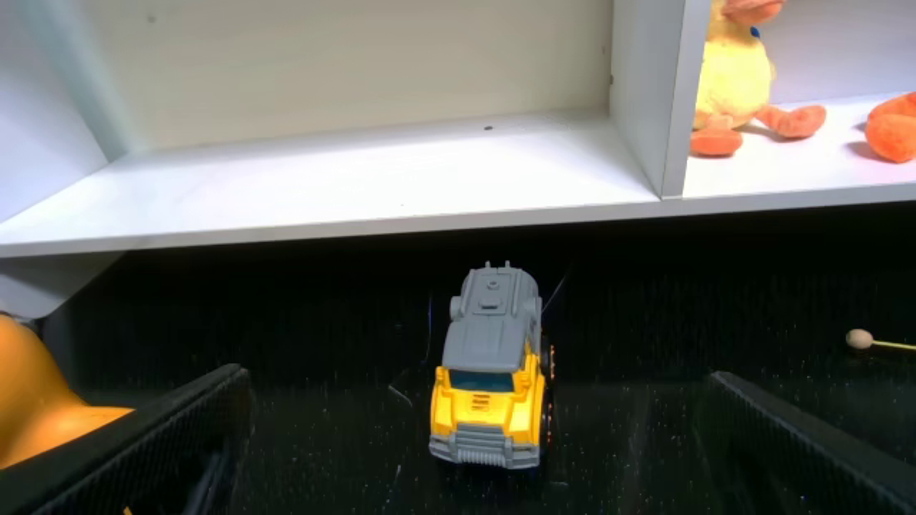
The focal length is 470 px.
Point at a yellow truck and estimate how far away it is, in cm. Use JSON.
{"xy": [494, 374], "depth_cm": 22.6}
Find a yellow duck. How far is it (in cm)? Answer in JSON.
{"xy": [739, 72], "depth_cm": 32.5}
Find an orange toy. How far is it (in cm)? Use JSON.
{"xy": [892, 119], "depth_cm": 27.8}
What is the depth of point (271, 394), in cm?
31.9
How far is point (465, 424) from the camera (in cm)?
22.7
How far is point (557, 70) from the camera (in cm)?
43.4
